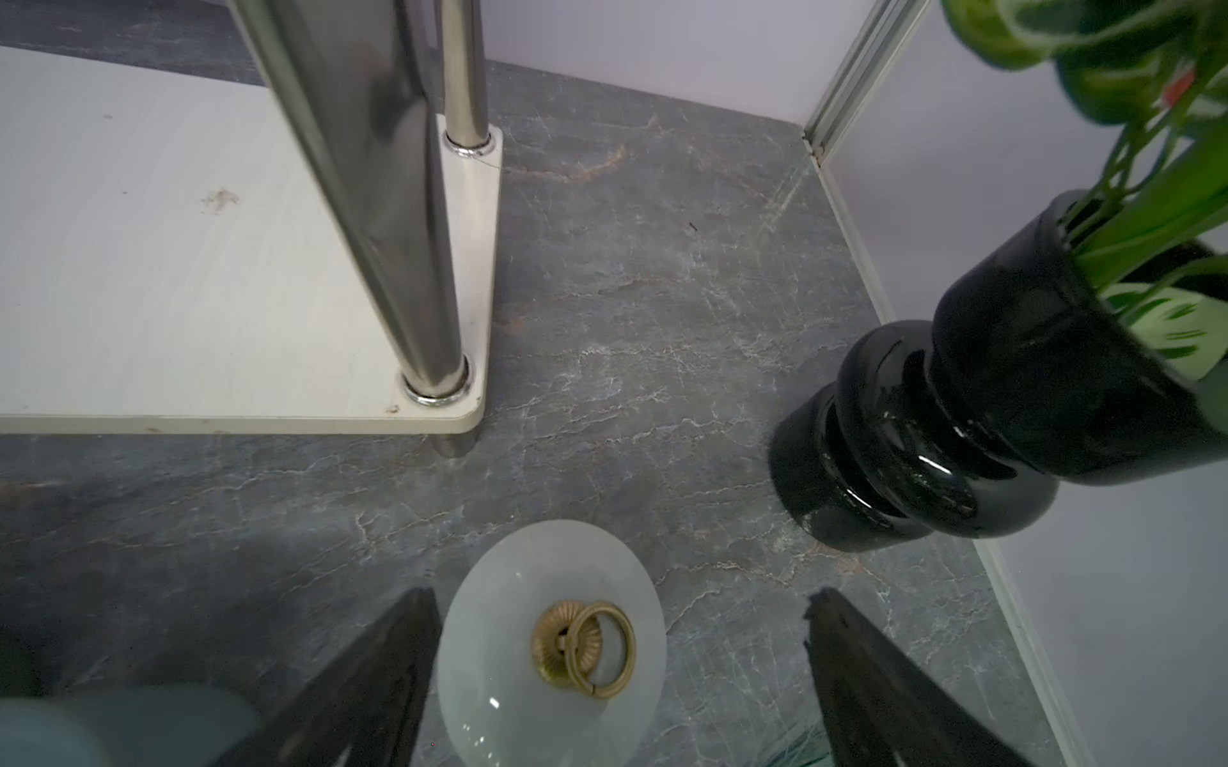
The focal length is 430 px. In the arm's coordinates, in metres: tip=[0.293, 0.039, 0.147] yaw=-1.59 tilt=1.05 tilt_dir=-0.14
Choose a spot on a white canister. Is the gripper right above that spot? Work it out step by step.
White canister: pixel (494, 631)
Where the gripper would land: (587, 634)
Error right in the image ≈ -0.030 m
Error up in the image ≈ 0.000 m
Image right, in the arm's axes = (cos(yaw), sin(yaw)) = (cos(-1.59), sin(-1.59)) = (-0.019, -1.000)
Image up, in the arm's axes = (-sin(yaw), cos(yaw)) = (1.000, -0.019)
Move = error right × image right + error up × image up = -0.030 × (-0.019, -1.000) + 0.000 × (1.000, -0.019) = (0.001, 0.030) m
Target = tip + move = (0.293, 0.039) + (0.001, 0.030) = (0.294, 0.069) m
Length of the move = √(0.001² + 0.030²) = 0.030 m
Lined up (within 0.02 m)? 0.030 ≥ 0.02, so no
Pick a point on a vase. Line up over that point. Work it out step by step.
Vase: pixel (932, 433)
Where the gripper would land: (587, 634)
Error right in the image ≈ 0.150 m
Error up in the image ≈ 0.075 m
Image right, in the arm's axes = (cos(yaw), sin(yaw)) = (cos(-1.59), sin(-1.59)) = (-0.019, -1.000)
Image up, in the arm's axes = (-sin(yaw), cos(yaw)) = (1.000, -0.019)
Move = error right × image right + error up × image up = 0.150 × (-0.019, -1.000) + 0.075 × (1.000, -0.019) = (0.072, -0.151) m
Target = tip + move = (0.293, 0.039) + (0.072, -0.151) = (0.365, -0.112) m
Length of the move = √(0.072² + (-0.151)²) = 0.167 m
Lined up before moving (within 0.02 m)? 0.167 ≥ 0.02, so no
